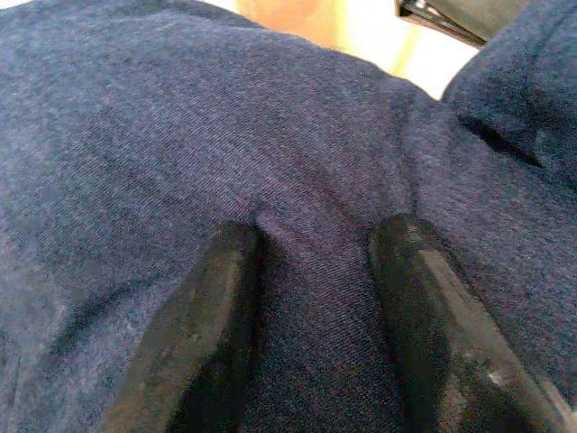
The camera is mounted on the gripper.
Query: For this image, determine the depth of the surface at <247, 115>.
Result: That's 9.7 centimetres.
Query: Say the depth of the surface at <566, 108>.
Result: About 8.7 centimetres.
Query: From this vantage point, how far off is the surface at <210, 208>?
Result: Roughly 9.4 centimetres from the viewpoint.
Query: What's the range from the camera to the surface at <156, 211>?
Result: The depth is 9.4 centimetres.
